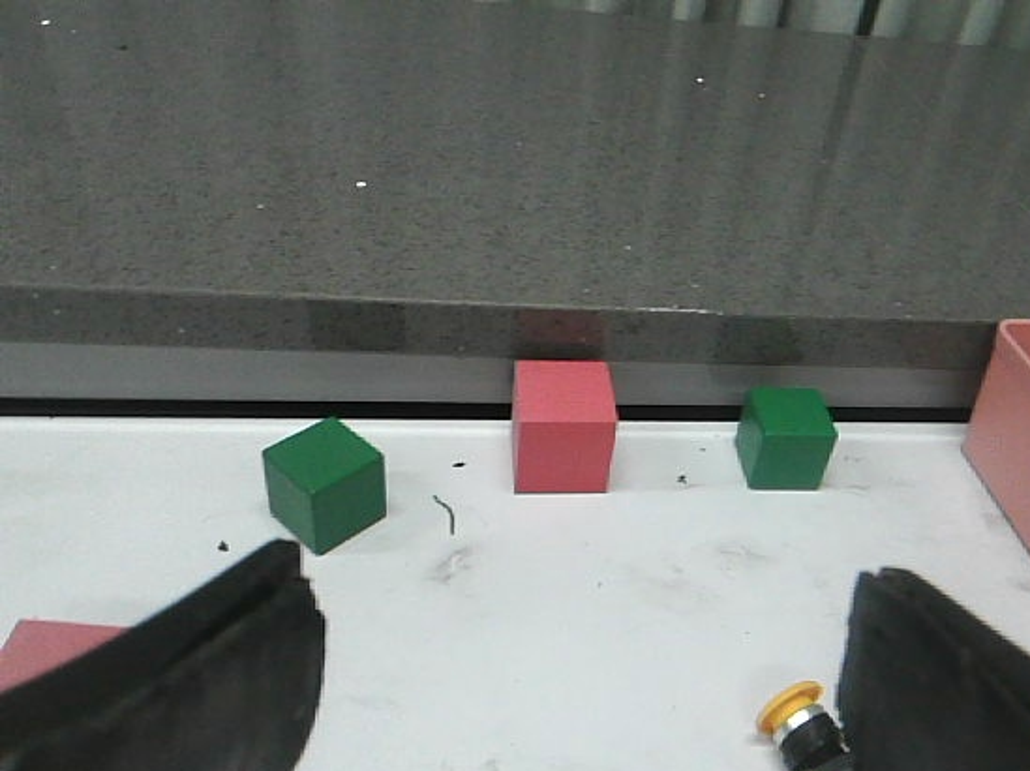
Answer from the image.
Query: If the column index for the yellow cap near (802,695) were accidentally copied from the green cube near (327,492), would it be too small or too large, with columns numbered left to right? Answer in JSON.
Result: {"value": "too small"}
Query: Someone behind the camera is looking at the yellow cap near (802,695). Which way should they turn their head to see the green cube near (327,492), right or left? Answer in JSON.
Result: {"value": "left"}
Query: Trimming the image upward from its lower edge, which of the yellow cap near (802,695) or the green cube near (327,492) is the first to be trimmed off? Answer in JSON.
Result: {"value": "the yellow cap"}
